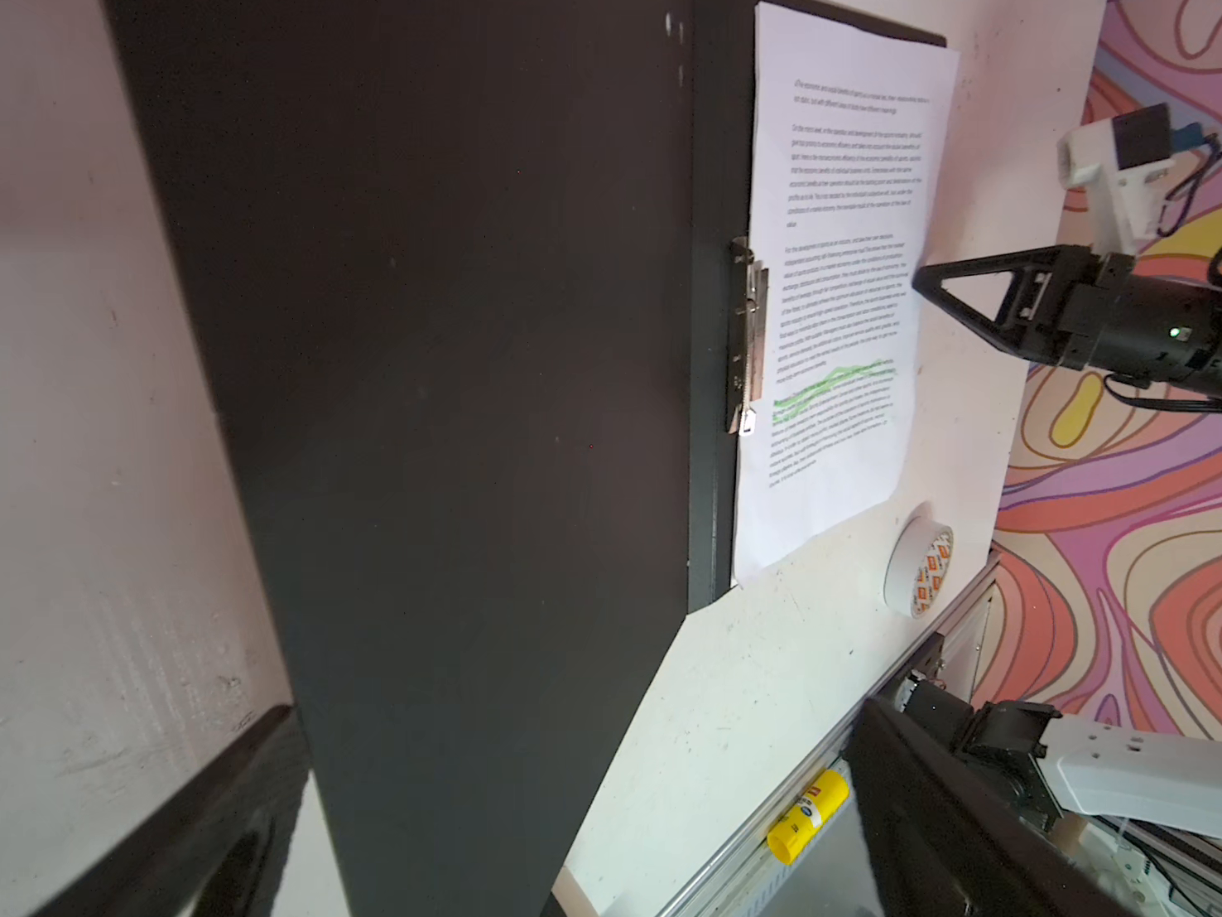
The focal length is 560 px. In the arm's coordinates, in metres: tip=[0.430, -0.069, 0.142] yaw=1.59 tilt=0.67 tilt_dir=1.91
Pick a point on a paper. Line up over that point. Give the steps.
Paper: at (856, 92)
Where the gripper would land: (340, 500)
Offset right in the picture ≈ 0.307 m
Offset up in the picture ≈ 0.161 m
Picture right, in the arm's axes = (cos(yaw), sin(yaw)) = (cos(1.59), sin(1.59)) = (-0.019, 1.000)
Picture up, in the arm's axes = (-sin(yaw), cos(yaw)) = (-1.000, -0.019)
Move = offset right · picture right + offset up · picture up = 0.307 · (-0.019, 1.000) + 0.161 · (-1.000, -0.019) = (-0.167, 0.304) m
Goal = tip + move = (0.430, -0.069) + (-0.167, 0.304) = (0.263, 0.235) m
Distance to move = √((-0.167)² + 0.304²) = 0.347 m
Lined up before moving (within 0.02 m)? 0.347 ≥ 0.02, so no
